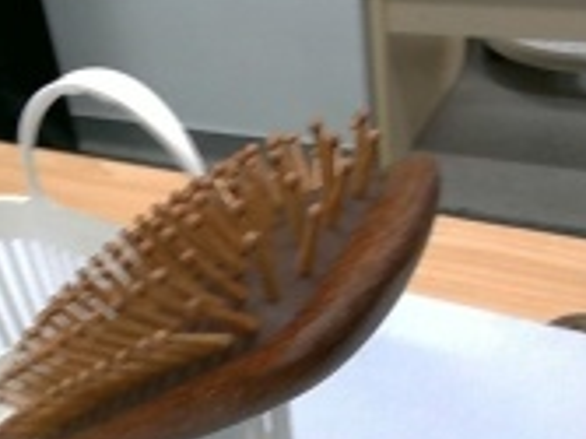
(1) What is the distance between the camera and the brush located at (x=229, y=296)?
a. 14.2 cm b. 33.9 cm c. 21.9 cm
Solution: a
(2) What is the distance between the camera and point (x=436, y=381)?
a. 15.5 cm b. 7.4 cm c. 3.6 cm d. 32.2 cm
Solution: d
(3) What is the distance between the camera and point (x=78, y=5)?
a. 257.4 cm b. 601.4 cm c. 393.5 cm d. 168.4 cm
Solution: d
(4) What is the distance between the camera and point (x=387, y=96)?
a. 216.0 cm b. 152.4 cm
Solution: b
